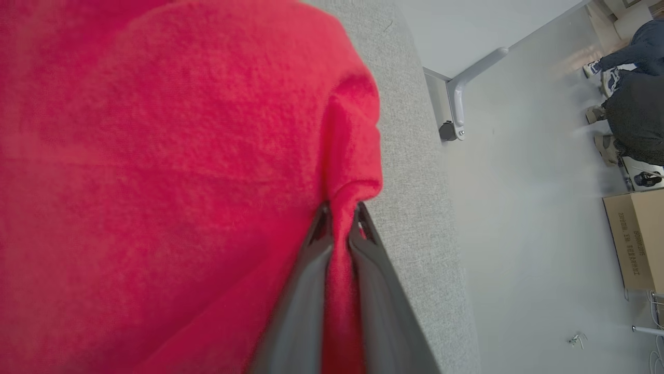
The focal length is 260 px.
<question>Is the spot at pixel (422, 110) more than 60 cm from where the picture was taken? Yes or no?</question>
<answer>No</answer>
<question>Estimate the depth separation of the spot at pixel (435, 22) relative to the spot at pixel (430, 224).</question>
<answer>About 35.2 cm</answer>
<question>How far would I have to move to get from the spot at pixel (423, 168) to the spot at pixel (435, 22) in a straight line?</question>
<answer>About 51.0 cm</answer>
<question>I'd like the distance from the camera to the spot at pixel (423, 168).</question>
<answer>About 21.8 cm</answer>
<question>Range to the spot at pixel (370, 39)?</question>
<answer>About 22.2 cm</answer>
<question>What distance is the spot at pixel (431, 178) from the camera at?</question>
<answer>About 22.2 cm</answer>
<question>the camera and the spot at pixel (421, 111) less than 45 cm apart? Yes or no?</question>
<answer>Yes</answer>
